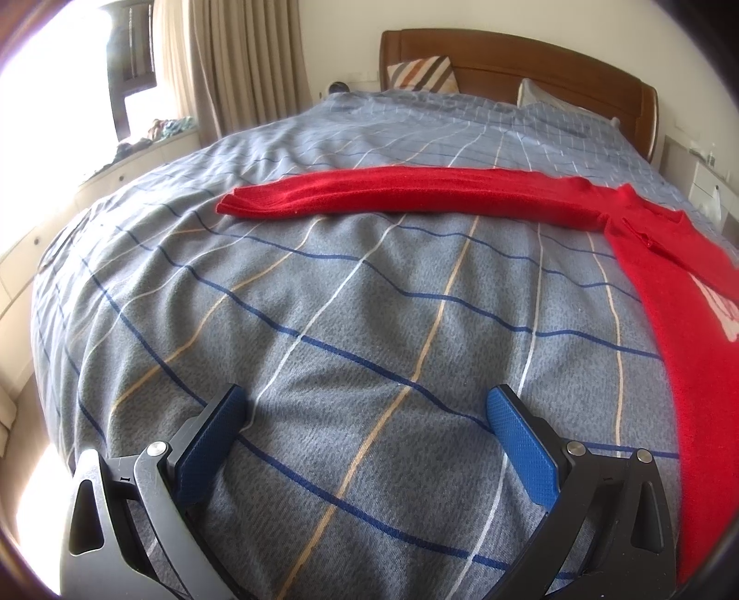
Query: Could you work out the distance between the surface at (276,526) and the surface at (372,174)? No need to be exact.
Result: Roughly 248 mm in a straight line.
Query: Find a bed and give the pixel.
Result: (370,300)
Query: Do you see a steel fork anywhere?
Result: no
